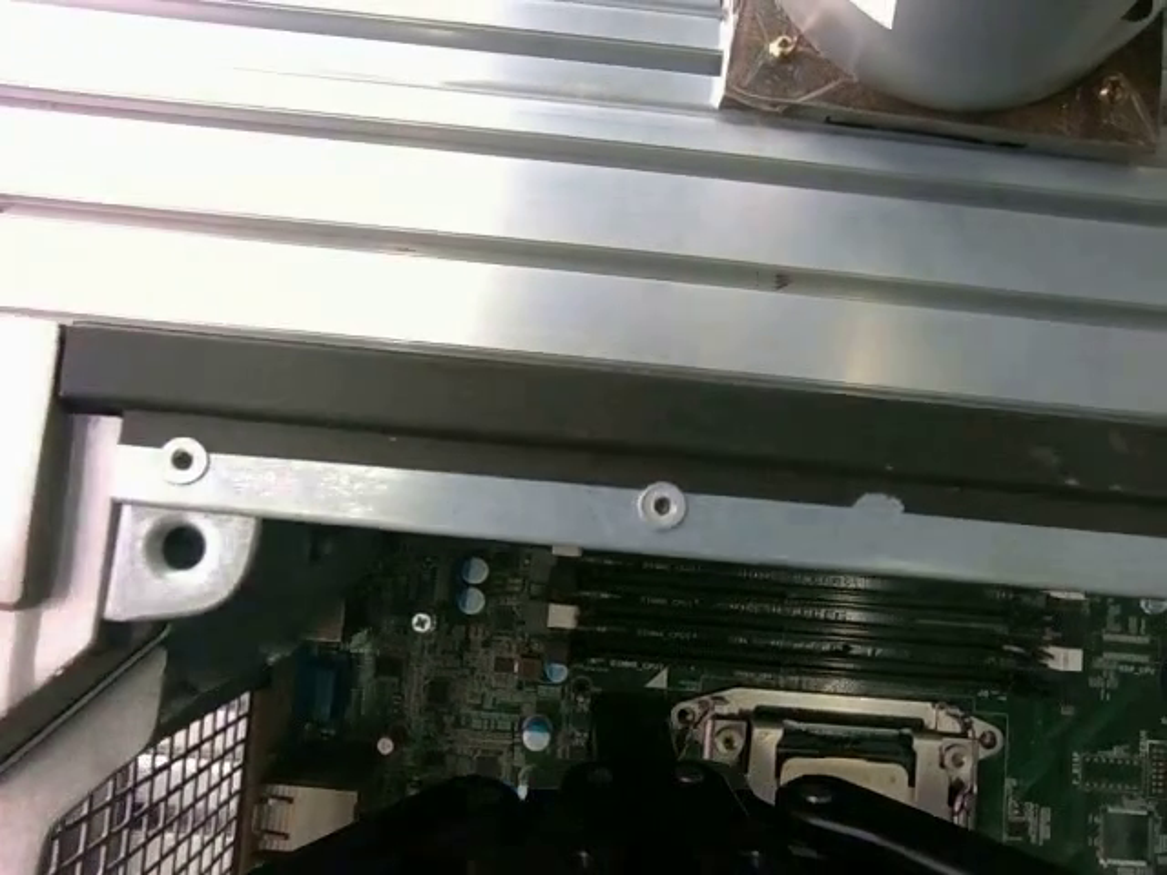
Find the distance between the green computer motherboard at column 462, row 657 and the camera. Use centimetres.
around 21.9 cm
